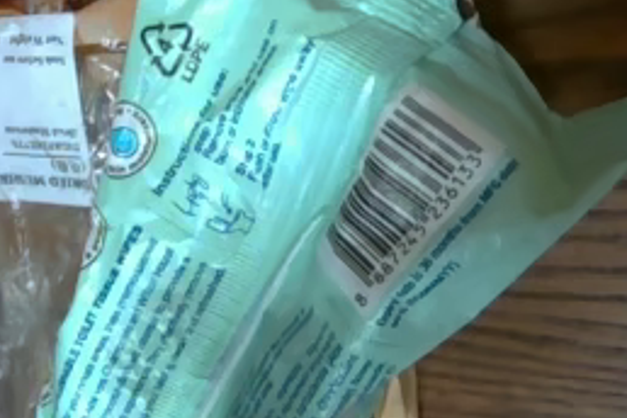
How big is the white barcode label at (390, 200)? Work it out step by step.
Real span ≈ 2.8 cm
Endpoints: (332, 276), (458, 115)
Span in pixels = √((458 − 332)² + (276 − 115)²) = 204 px
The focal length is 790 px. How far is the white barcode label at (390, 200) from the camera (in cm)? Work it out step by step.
Depth = focal length × real span / span in pixels = 790 × 2.8 / 204 = 10.8 cm
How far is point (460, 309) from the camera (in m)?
0.109
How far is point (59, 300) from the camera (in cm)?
16.9
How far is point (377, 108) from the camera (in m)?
0.109
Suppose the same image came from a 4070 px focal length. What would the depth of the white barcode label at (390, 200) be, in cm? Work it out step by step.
Depth = focal length × real span / span in pixels = 4070 × 2.8 / 204 = 55.9 cm
